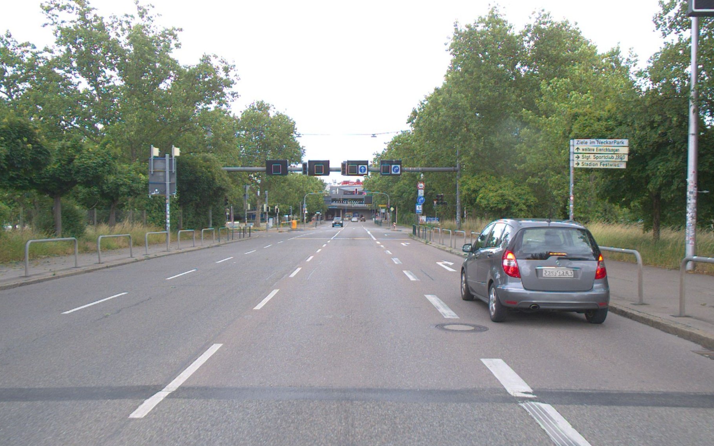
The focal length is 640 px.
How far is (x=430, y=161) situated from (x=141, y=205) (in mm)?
27623

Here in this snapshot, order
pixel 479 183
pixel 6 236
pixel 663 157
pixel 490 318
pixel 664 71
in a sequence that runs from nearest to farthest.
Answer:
pixel 490 318
pixel 664 71
pixel 663 157
pixel 6 236
pixel 479 183

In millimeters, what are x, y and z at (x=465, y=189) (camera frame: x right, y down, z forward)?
(7703, -2260, 45072)

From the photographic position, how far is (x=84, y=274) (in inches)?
715

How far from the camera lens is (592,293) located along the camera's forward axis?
882 cm

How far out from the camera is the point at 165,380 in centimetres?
609

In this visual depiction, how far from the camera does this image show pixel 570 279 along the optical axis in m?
8.92

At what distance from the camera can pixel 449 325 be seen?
924 cm

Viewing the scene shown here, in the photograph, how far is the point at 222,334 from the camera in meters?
8.44

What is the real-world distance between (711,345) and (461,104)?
37.2 meters

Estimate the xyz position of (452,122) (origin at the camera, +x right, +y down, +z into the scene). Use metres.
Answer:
(7.18, -7.25, 47.70)

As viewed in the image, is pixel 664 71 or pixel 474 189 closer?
pixel 664 71

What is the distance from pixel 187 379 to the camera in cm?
618

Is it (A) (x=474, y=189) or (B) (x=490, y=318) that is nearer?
(B) (x=490, y=318)

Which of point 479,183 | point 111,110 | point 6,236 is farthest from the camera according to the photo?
point 479,183

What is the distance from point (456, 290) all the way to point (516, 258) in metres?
4.69

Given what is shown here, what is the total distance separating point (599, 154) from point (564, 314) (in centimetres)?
687

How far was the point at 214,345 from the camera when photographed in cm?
767

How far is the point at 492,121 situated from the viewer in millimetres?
50409

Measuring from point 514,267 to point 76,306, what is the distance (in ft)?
25.0

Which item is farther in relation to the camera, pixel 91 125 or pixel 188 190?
pixel 188 190

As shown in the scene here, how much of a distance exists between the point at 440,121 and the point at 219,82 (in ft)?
51.4

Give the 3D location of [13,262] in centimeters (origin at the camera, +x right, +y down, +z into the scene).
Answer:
(-1107, 123, 2060)
